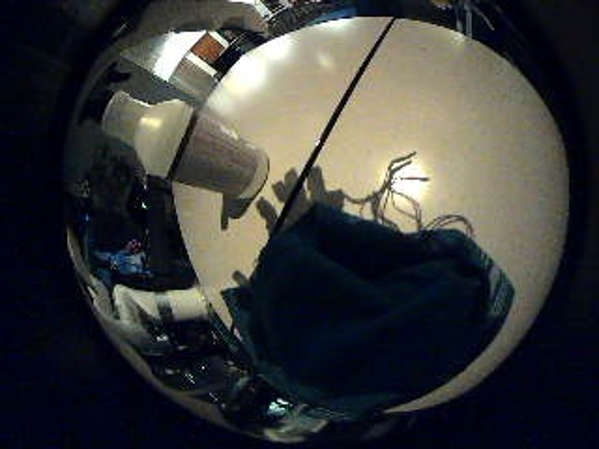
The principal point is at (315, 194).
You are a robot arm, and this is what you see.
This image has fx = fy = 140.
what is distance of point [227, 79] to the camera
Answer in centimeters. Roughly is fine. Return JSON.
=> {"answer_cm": 50}
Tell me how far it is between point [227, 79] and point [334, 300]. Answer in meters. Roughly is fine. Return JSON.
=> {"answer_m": 0.89}
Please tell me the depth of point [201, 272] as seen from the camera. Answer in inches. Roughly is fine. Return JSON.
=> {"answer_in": 9}
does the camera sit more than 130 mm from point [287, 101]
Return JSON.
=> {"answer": true}
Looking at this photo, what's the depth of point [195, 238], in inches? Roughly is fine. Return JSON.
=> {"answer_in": 10}
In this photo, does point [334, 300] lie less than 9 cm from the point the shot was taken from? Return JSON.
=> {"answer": true}
